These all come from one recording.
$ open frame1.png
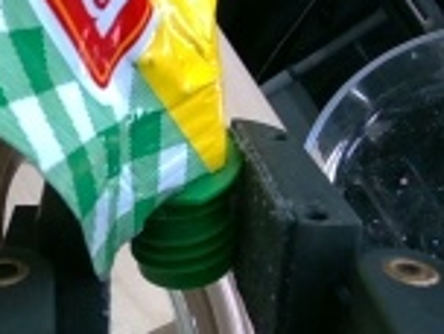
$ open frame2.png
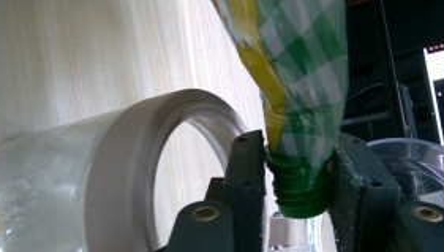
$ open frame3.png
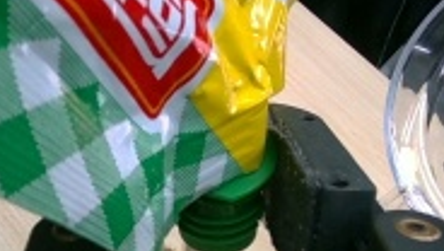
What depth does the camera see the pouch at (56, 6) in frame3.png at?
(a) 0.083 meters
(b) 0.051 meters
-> b
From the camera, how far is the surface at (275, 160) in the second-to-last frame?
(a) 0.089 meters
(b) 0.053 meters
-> a
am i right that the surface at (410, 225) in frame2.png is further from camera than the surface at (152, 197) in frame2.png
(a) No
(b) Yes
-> a
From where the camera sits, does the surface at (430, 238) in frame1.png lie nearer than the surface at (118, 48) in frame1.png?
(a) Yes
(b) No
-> b
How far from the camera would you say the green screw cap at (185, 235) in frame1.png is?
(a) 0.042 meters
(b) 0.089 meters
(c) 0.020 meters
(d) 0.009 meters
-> b
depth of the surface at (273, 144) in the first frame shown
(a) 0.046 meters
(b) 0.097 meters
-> b
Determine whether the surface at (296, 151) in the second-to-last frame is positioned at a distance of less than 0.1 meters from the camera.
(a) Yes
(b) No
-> a
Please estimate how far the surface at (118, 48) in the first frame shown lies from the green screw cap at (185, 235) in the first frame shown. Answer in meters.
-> 0.027 meters
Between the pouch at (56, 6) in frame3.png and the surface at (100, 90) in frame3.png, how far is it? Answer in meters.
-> 0.012 meters
